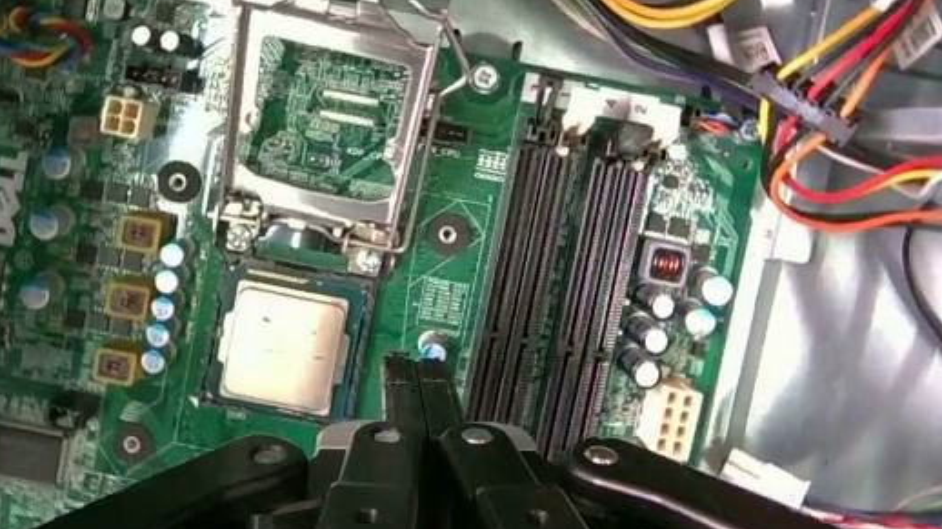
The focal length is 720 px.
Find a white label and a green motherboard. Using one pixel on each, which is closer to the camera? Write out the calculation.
White label: at (924, 31), depth ≈ 16.6 cm
Green motherboard: at (568, 262), depth ≈ 19.5 cm
Depths: 16.6 < 19.5
Answer: white label
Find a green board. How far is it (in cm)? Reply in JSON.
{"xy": [11, 355], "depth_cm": 20.1}
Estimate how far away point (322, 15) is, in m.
0.165
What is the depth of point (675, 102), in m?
0.188
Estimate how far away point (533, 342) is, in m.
0.193
